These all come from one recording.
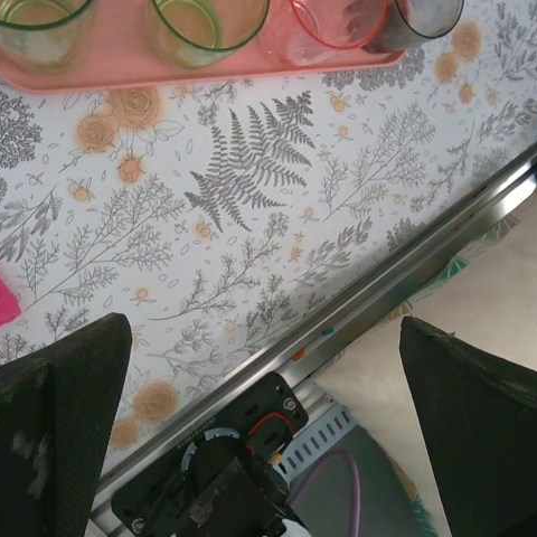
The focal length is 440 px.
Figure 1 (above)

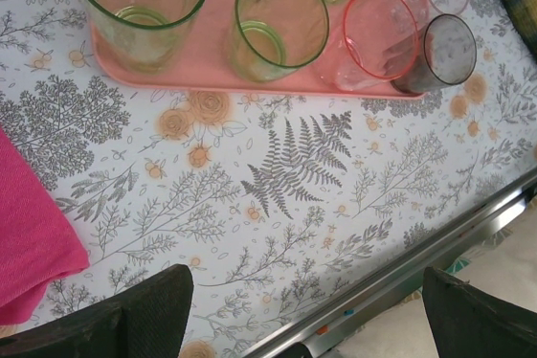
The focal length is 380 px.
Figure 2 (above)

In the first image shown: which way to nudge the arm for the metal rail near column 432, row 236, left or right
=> right
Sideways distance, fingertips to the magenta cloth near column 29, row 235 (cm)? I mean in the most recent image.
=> left 23 cm
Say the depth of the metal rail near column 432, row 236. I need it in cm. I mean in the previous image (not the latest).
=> about 49 cm
